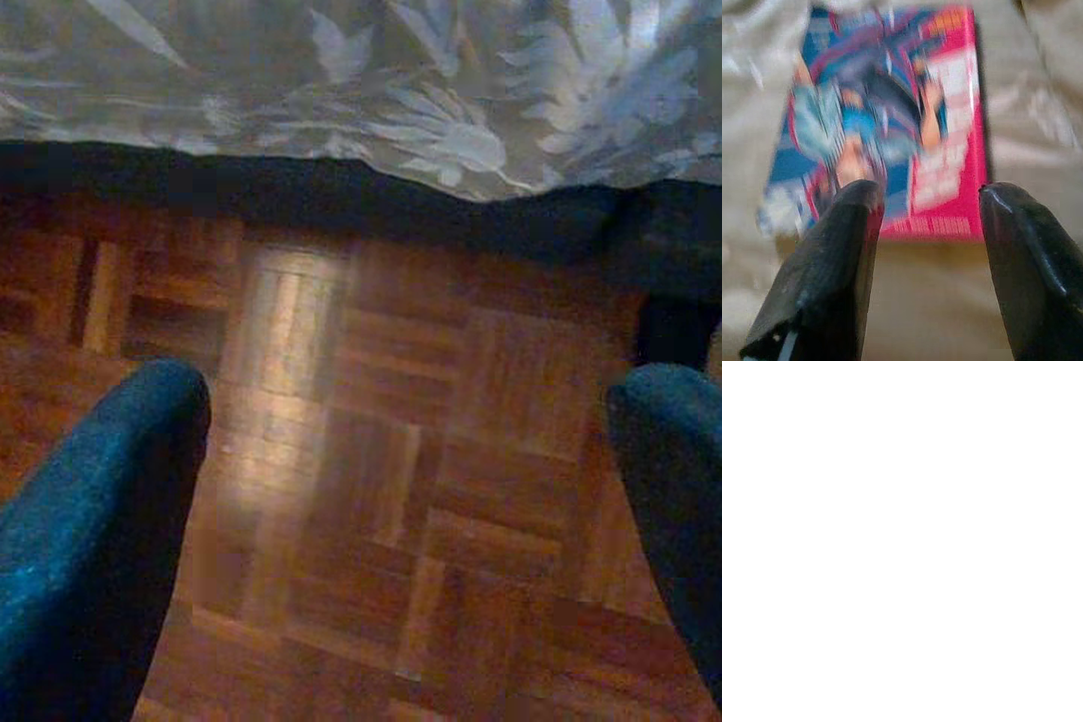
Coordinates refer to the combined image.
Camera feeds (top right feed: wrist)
Where along the depth axis is the comic book at (886,121), counting from the camera? -> Its depth is about 214 mm.
Depth-wise, which is further back, the point at (834,253) or the point at (940,28)? -> That would be the point at (940,28).
i need the depth for the point at (864,240) -> That's 68 mm.
Estimate how far from the lens the point at (1043,259) is. -> Somewhere near 60 mm.
is the point at (826,232) closer than 52 mm to the camera
(Y/N) -> N
Please determine whether the point at (975,117) is closer to the camera than the point at (841,217). (Y/N) -> N
Tell me how far it is between the comic book at (886,121) and the point at (940,28). -> roughly 99 mm
how far is the point at (826,232) from the point at (864,240) in real life -> It comes to 8 mm.
